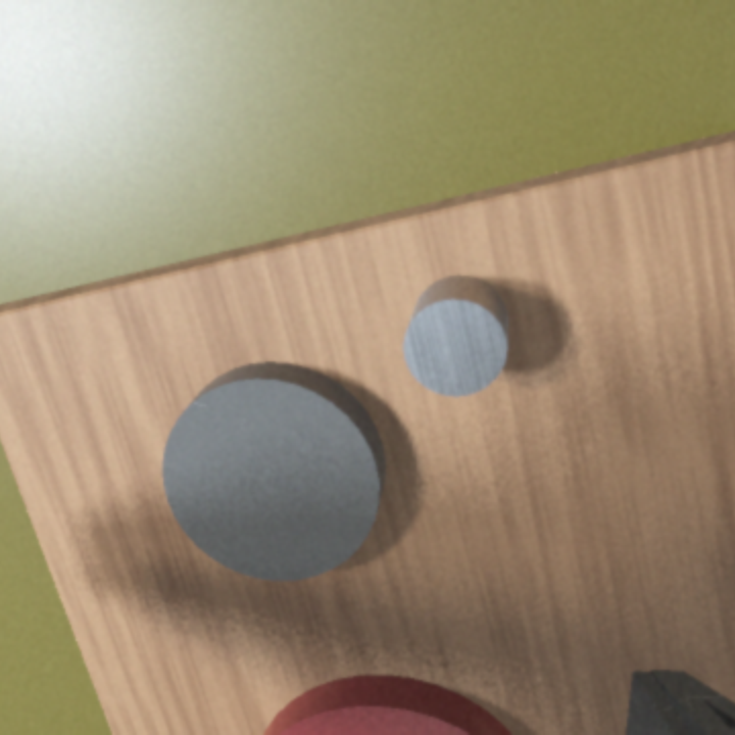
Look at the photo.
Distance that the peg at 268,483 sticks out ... 0.007m
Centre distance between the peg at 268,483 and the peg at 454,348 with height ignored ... 0.036m
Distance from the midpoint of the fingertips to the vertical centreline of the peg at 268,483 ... 0.016m
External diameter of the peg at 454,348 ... 0.013m
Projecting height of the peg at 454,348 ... 0.012m
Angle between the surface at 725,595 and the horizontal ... 0 deg
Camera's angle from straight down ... 21 deg
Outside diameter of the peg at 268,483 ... 0.033m
